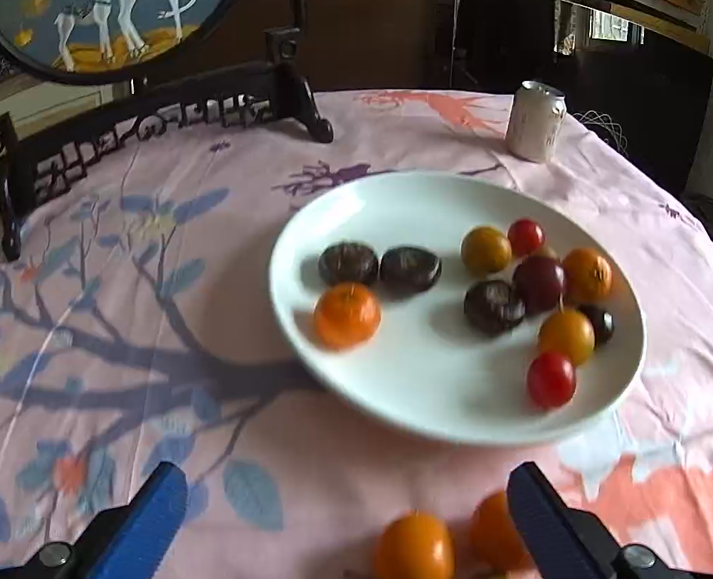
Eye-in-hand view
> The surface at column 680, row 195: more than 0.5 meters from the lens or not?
Yes.
